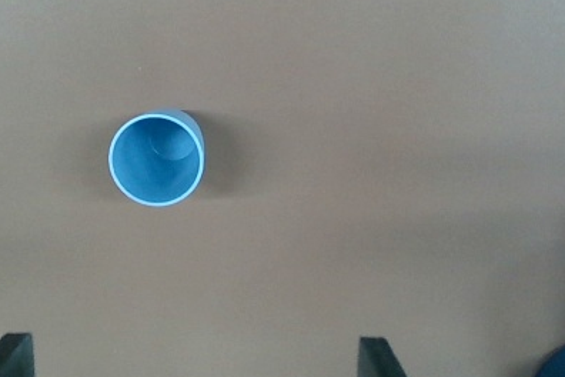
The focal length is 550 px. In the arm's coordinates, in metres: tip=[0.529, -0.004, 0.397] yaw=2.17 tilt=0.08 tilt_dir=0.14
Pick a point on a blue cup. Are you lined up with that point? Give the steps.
Blue cup: pixel (156, 157)
Where the gripper would land: (236, 135)
Error right in the image ≈ -0.078 m
Error up in the image ≈ -0.017 m
Image right, in the arm's axes = (cos(yaw), sin(yaw)) = (cos(2.17), sin(2.17)) = (-0.564, 0.826)
Image up, in the arm's axes = (-sin(yaw), cos(yaw)) = (-0.826, -0.564)
Move = error right * image right + error up * image up = -0.078 * (-0.564, 0.826) + (-0.017) * (-0.826, -0.564) = (0.058, -0.055) m
New position = tip + move = (0.529, -0.004) + (0.058, -0.055) = (0.587, -0.059) m
Length of the move = sqrt(0.058^2 + (-0.055)^2) = 0.080 m
Lined up (within 0.02 m)? 0.080 >= 0.02, so no
